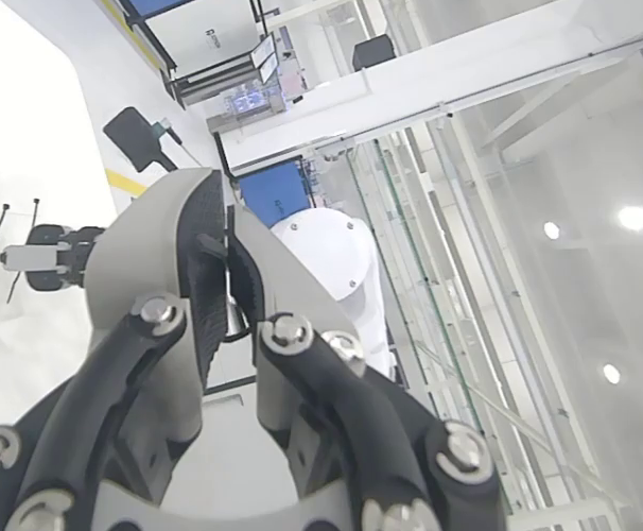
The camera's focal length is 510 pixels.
The spot at (x=481, y=239) sits five hundred twenty-three centimetres from the camera.
The spot at (x=337, y=64) has a depth from the camera of four hundred ninety-nine centimetres.
Out of the spot at (x=306, y=136) and the spot at (x=540, y=343), the one further from the camera is the spot at (x=540, y=343).
The camera is separated from the spot at (x=565, y=512) by five hundred three centimetres.
Comparing the spot at (x=228, y=44) and the spot at (x=430, y=363), the smaller distance from the camera belongs to the spot at (x=228, y=44).
